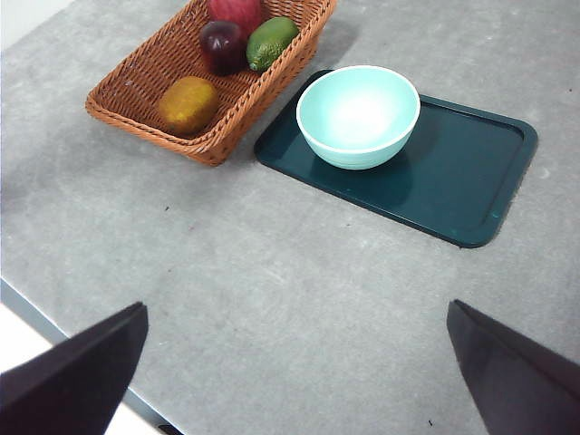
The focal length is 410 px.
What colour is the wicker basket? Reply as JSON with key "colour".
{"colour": "brown"}
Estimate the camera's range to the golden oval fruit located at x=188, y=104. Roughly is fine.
about 0.45 m
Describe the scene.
A wicker basket holding several fruit-like items sits on a grey surface. Next to it is a dark tray with a bowl on it. Two dark gripper fingers show at the lower corners of the view.
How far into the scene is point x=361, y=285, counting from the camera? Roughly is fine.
about 0.36 m
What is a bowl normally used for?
A bowl is normally used to hold or serve food.
